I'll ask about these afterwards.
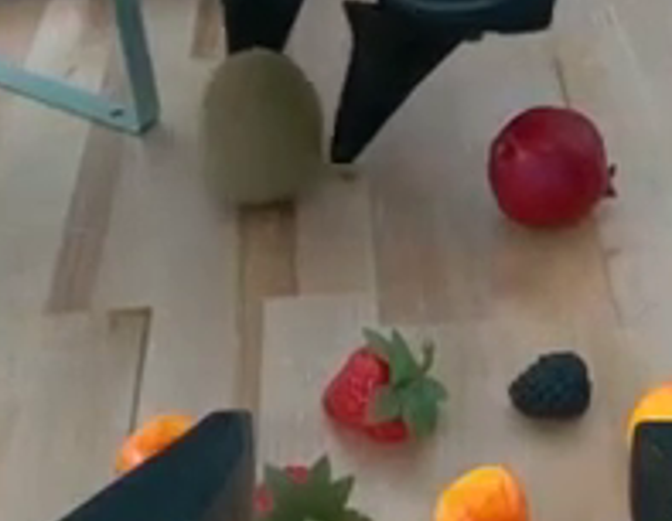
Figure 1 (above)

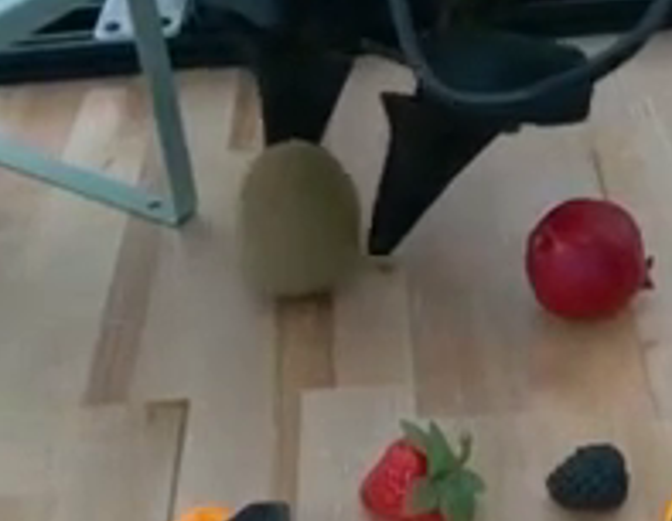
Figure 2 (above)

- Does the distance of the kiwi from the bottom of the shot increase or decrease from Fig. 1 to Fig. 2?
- Decrease
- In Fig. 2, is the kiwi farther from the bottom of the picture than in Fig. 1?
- No
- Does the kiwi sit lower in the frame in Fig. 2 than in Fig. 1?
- Yes
